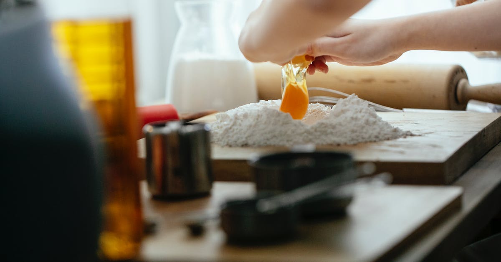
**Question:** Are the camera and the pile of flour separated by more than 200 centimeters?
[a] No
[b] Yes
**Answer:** a

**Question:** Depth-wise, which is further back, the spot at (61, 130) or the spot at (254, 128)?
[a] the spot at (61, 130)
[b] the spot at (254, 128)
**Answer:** b

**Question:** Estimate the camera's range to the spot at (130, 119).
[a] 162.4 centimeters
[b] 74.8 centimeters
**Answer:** b

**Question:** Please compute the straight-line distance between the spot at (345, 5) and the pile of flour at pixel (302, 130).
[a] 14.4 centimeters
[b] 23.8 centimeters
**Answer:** b

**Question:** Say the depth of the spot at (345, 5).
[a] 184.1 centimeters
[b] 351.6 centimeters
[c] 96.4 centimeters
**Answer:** c

